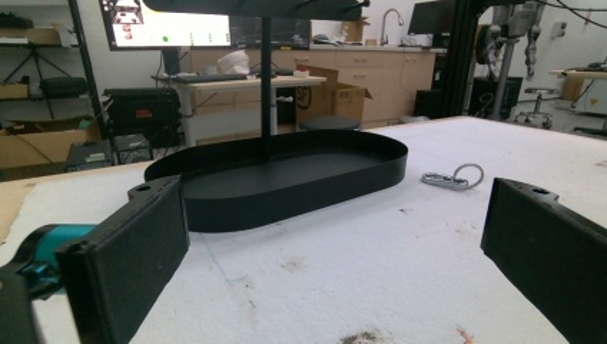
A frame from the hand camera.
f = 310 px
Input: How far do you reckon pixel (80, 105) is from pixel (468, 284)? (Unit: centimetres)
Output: About 304.0 centimetres, straight-line.
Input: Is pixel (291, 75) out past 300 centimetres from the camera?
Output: Nope.
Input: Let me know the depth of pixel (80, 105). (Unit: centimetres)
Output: Looks like 248.6 centimetres.
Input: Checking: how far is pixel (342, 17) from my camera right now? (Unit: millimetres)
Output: Around 374 millimetres.
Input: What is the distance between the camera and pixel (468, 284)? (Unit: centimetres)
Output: 19.5 centimetres from the camera.
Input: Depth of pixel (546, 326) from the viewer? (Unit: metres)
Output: 0.166 metres from the camera.
